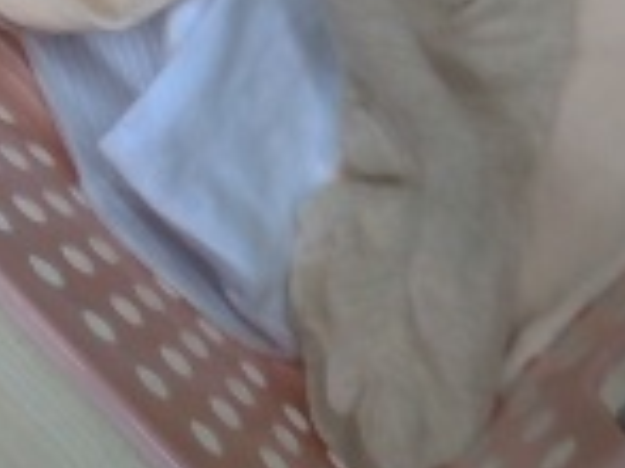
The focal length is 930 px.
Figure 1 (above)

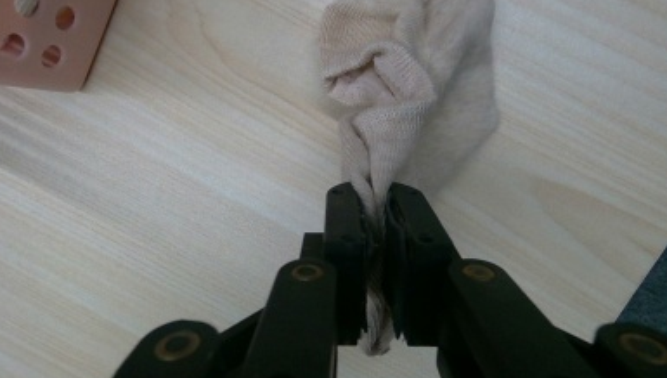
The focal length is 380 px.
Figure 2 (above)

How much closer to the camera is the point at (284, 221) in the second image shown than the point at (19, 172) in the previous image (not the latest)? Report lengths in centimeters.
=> 4.3
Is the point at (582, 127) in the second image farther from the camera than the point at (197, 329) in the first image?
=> no
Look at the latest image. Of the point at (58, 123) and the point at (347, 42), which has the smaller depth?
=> point at (347, 42)
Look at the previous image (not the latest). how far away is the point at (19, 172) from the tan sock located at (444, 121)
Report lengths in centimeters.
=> 9.6
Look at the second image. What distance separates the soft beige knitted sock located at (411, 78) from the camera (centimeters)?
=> 11.4
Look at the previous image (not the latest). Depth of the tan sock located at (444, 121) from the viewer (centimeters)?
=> 20.3
